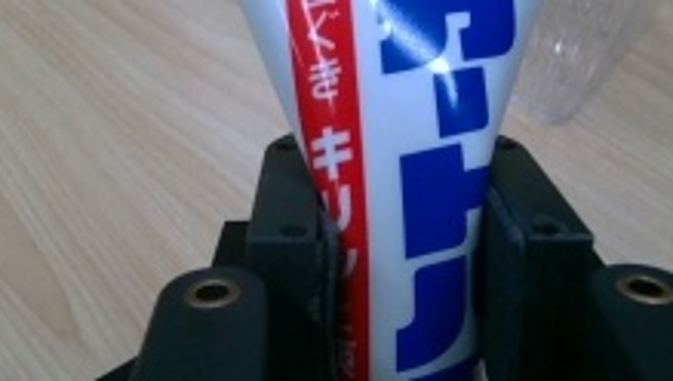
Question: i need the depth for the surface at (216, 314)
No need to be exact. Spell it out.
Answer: Sixty-five millimetres.

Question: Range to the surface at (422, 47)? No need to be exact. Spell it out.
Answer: Seventy-seven millimetres.

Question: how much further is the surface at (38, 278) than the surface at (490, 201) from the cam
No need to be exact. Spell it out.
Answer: One hundred thirty-two millimetres.

